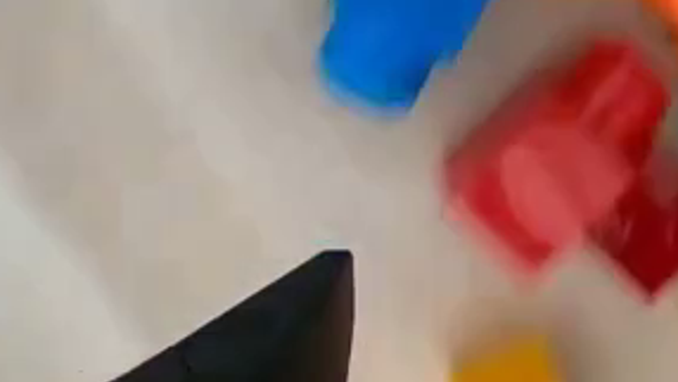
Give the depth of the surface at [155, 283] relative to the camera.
Approximately 235mm.

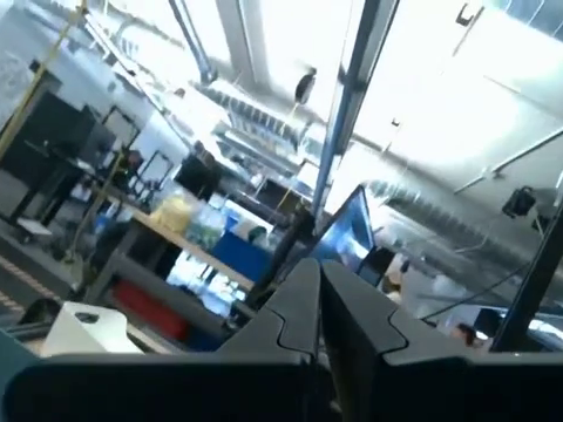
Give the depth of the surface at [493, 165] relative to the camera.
Approximately 3198mm.

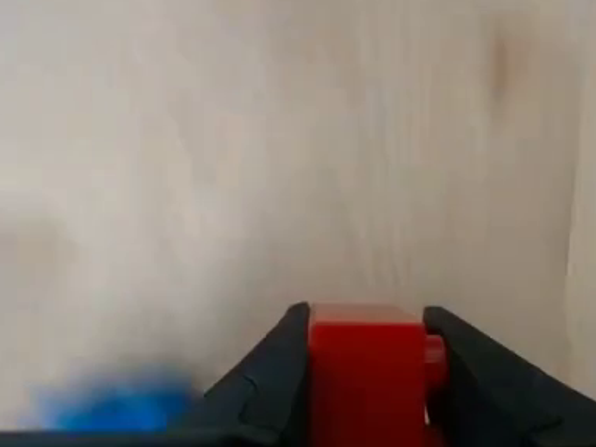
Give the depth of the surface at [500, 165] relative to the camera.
Approximately 155mm.

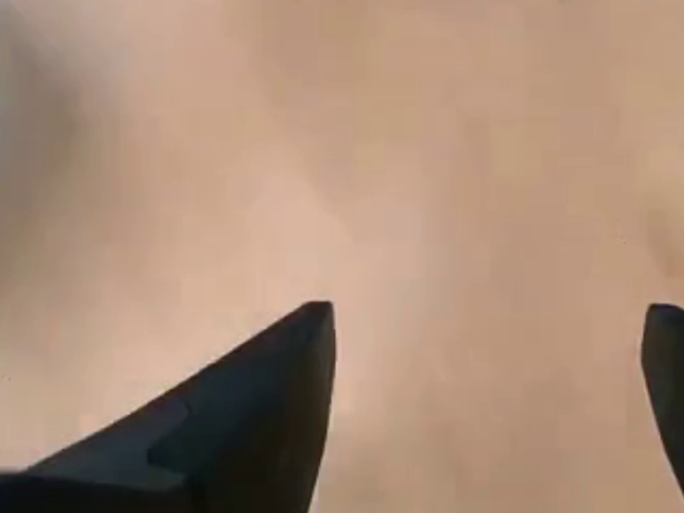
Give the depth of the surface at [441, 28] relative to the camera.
Approximately 305mm.

